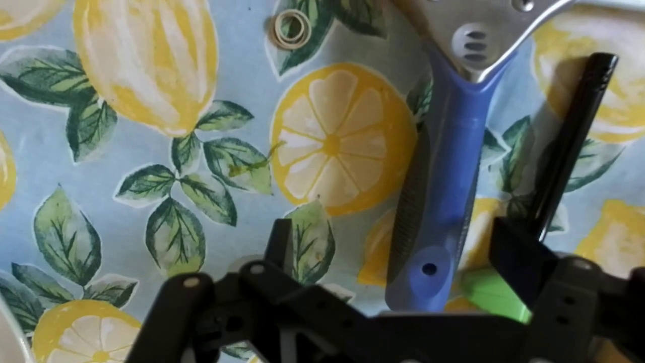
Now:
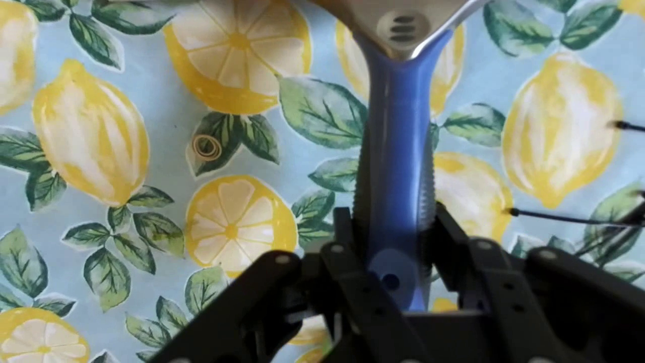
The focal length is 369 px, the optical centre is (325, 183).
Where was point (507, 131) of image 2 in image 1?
out of view
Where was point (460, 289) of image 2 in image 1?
on the gripper
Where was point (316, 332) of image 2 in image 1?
hidden
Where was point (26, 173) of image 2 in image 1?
[66, 109]
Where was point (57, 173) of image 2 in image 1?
[105, 102]
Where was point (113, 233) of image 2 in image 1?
[179, 175]
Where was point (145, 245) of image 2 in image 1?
[221, 185]
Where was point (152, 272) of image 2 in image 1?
[232, 223]
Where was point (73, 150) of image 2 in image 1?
[123, 65]
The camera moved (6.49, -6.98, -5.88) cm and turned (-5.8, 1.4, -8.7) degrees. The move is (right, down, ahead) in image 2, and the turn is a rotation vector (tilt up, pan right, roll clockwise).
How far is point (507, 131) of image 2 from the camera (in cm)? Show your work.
Same point in image 1: out of view, so can't triangulate
Estimated depth ≈ 21.7 cm
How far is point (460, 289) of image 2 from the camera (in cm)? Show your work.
Same point in image 1: it moves with the camera, so can't triangulate
Estimated depth ≈ 13.2 cm
